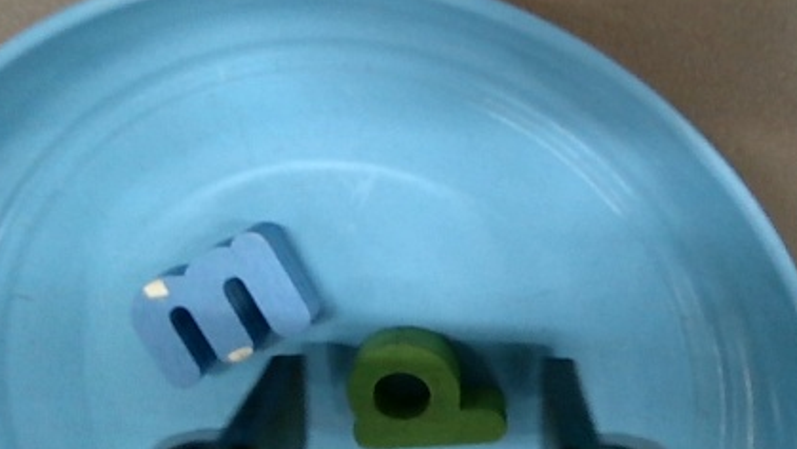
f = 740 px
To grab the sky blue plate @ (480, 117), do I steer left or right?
Hmm, right.
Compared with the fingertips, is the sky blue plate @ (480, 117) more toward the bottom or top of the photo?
The sky blue plate @ (480, 117) is nearer the top of the photo than the fingertips.
